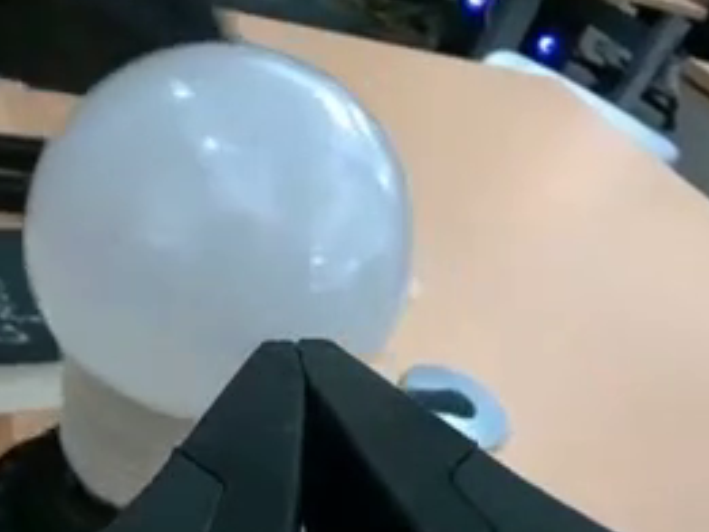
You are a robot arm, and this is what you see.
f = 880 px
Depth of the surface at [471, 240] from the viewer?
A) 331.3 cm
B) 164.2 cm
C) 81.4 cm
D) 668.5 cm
C)
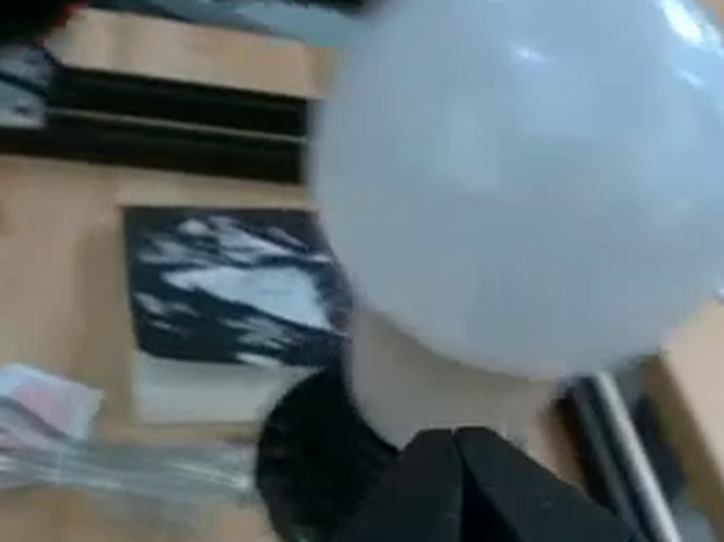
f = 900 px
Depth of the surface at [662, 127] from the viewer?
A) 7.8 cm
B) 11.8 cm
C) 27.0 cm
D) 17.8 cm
B)
